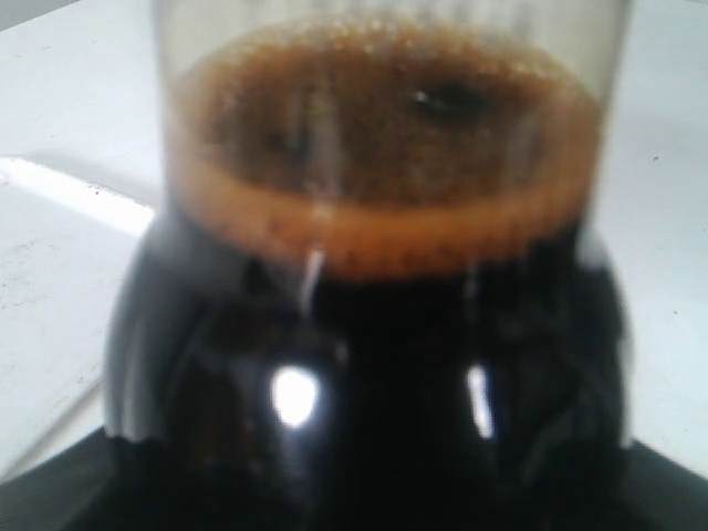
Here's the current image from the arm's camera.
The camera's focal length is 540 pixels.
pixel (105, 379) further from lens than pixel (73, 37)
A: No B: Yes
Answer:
A
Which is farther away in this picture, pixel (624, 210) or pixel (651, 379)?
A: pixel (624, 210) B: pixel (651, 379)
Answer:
A
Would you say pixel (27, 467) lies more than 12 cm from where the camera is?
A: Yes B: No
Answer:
A
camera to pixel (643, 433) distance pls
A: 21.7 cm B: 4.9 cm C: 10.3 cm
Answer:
A
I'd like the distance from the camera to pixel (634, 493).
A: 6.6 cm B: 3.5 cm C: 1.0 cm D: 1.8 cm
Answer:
A
